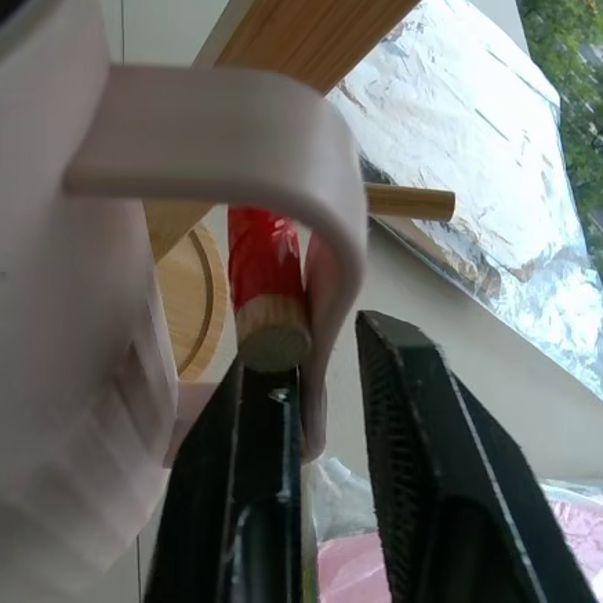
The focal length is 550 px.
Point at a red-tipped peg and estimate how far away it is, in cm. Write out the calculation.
Pixel: (264, 273)
Edges: (231, 292), (302, 283)
Size in pixels = √((302 - 231)² + (292 - 283)²) = 72 px
Real size ≈ 1.0 cm
Distance from the camera = focal length × real size / size in pixels = 550 × 1.0 / 72 = 7.6 cm
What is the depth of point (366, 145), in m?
0.336
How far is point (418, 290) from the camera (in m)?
0.351
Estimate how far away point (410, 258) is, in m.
0.357
